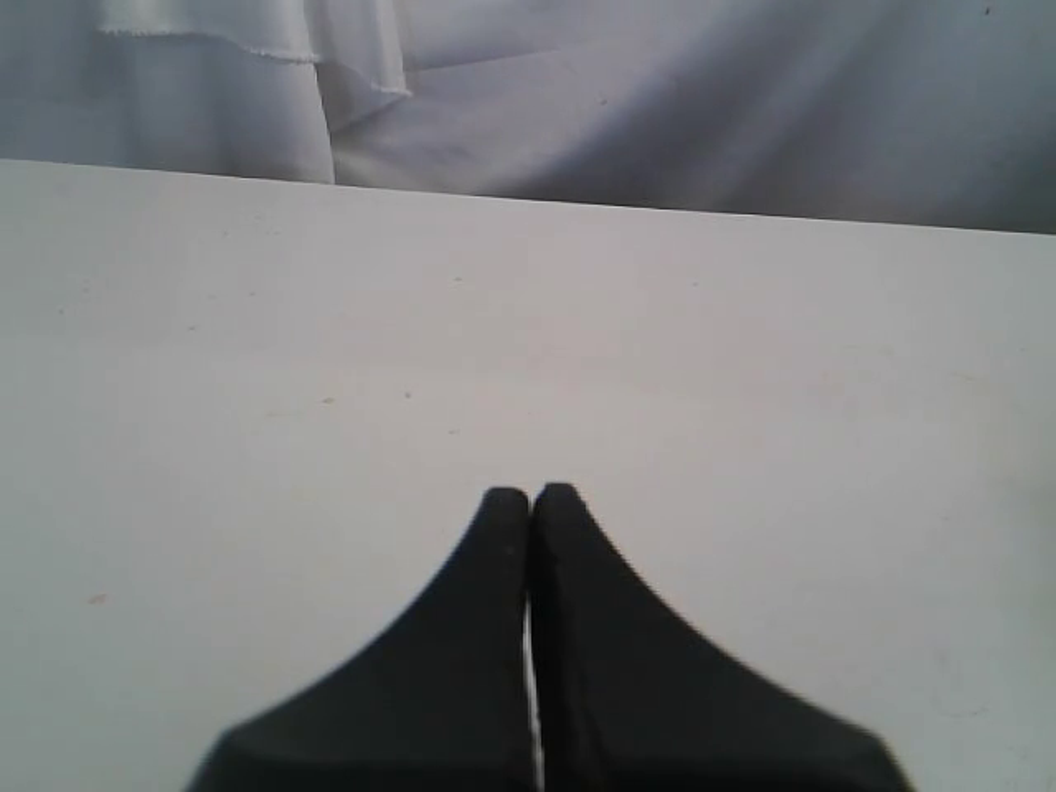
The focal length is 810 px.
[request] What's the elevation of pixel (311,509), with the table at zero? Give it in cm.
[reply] 0.0
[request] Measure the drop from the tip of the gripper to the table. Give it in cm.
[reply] 17.3
